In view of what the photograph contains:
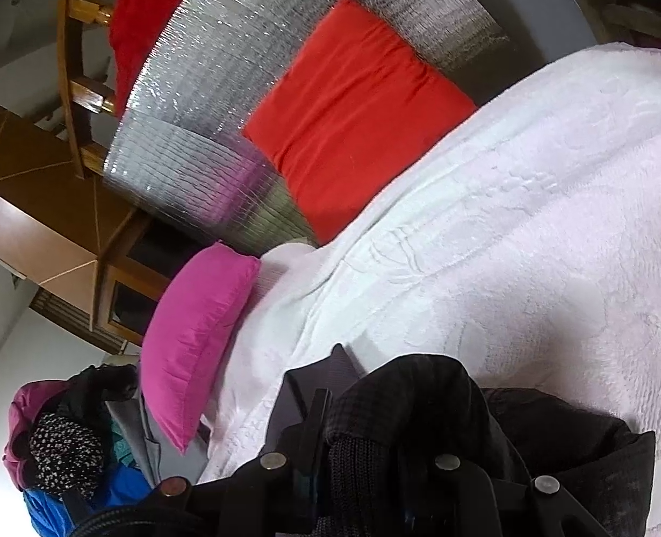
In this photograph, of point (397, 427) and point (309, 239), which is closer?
point (397, 427)

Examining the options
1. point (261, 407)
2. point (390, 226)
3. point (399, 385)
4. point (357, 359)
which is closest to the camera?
point (399, 385)

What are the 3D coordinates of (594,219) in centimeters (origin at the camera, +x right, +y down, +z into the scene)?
(19.8, -4.5, 19.1)

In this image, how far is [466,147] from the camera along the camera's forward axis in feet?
1.270

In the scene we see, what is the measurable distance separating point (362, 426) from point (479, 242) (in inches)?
9.91

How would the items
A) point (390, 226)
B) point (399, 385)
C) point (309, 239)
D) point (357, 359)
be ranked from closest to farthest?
point (399, 385) → point (357, 359) → point (390, 226) → point (309, 239)

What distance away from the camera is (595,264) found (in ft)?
0.582

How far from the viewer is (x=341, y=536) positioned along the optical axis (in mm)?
60

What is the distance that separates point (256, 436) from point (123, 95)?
88.9 cm

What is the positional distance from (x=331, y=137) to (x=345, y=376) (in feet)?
1.476

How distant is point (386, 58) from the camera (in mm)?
506

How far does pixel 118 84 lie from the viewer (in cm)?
65.3

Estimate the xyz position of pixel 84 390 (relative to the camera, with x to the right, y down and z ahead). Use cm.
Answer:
(-72.7, 32.0, 71.8)

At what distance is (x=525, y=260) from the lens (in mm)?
233

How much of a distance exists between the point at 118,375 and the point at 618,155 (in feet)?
3.982

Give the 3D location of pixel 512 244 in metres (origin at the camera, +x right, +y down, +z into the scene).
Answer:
(0.154, -0.024, 0.252)

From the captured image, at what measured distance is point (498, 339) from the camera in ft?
0.718

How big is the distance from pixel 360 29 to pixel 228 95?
352 millimetres

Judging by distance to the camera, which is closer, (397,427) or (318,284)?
(397,427)

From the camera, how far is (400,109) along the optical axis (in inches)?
20.22

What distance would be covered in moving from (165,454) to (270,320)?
0.507 meters

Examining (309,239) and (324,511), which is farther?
(309,239)

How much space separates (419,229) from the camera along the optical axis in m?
0.379
